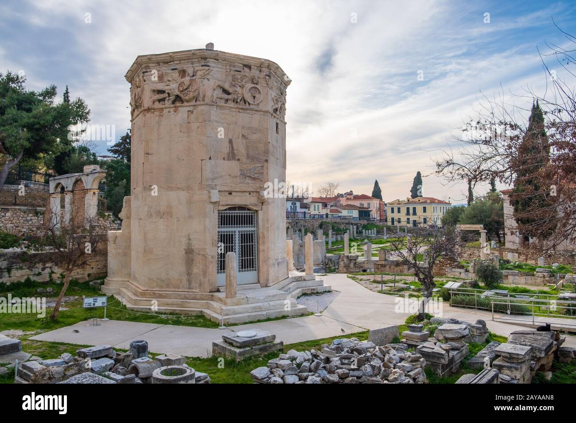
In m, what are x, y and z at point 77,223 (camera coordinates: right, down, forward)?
(-10.34, 0.58, 18.11)

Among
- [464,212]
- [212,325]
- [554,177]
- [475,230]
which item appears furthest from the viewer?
[464,212]

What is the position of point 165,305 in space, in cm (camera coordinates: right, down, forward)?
(-402, 308, 1209)

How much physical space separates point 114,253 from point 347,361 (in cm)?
1137

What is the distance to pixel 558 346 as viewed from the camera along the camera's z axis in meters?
8.40

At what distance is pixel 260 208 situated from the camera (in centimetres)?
1338

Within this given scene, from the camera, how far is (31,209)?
24469 mm

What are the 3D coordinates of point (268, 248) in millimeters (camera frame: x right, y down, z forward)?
(-716, 1328, 13383)

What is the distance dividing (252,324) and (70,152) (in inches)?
1178

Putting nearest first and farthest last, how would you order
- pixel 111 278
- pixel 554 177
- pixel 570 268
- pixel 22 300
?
pixel 554 177
pixel 22 300
pixel 111 278
pixel 570 268

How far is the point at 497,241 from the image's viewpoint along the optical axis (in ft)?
128

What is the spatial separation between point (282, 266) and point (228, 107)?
6.29 m

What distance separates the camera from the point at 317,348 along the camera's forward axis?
864cm

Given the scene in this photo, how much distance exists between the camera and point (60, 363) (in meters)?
6.43

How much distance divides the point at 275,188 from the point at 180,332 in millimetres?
6188

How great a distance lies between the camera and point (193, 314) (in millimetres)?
11664

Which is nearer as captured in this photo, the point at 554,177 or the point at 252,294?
the point at 554,177

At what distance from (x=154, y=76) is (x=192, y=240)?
5905mm

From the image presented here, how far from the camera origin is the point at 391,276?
72.3 ft

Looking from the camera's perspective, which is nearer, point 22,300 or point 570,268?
point 22,300

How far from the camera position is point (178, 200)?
12492 millimetres

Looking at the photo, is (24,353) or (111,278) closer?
(24,353)

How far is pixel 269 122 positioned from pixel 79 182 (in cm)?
1747
